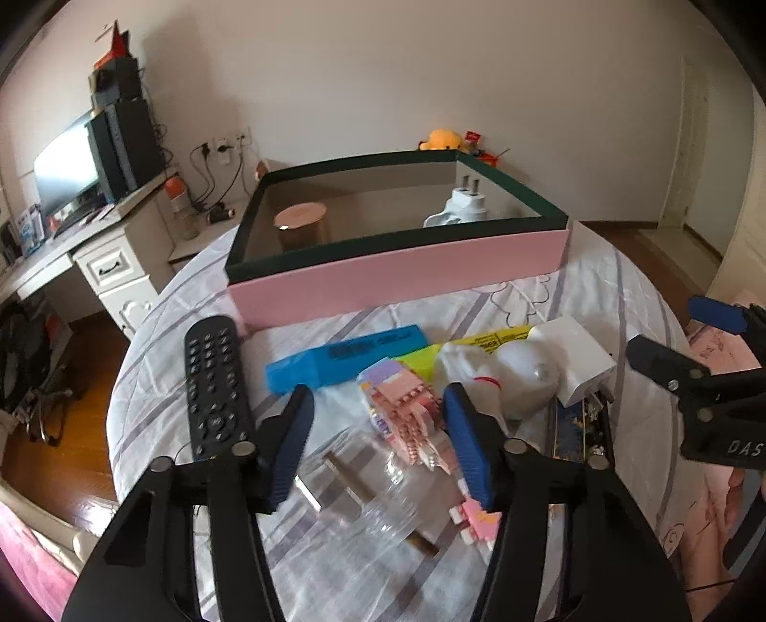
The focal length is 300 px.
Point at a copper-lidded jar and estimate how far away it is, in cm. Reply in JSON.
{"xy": [301, 224], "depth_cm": 21.7}
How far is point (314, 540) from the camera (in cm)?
10.5
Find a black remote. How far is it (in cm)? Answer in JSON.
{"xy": [213, 388], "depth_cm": 15.7}
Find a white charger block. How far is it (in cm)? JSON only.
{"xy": [580, 363], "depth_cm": 13.1}
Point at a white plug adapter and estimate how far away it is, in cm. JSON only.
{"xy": [464, 205], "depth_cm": 22.9}
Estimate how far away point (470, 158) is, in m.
0.338
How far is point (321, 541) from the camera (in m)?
0.105
